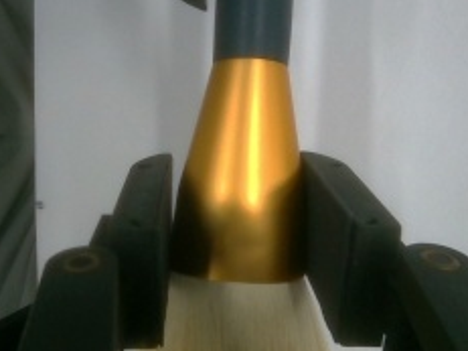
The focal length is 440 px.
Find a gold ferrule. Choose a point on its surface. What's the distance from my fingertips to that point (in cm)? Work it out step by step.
Where the fingertips would meet: at (230, 185), depth ≈ 11.2 cm
Gold ferrule: at (236, 226), depth ≈ 8.1 cm
Forward = object depth − fingertip depth = 8.1 − 11.2 = -3.1 cm
Right of the fingertips ≈ -0.1 cm
Down from the fingertips ≈ 0.6 cm
Distance = √(forward² + right² + down²) = √((-3.1)² + (-0.1)² + 0.6²) = 3.2 cm
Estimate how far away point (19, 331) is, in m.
0.065
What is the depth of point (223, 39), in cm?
8.5
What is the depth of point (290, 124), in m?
0.087
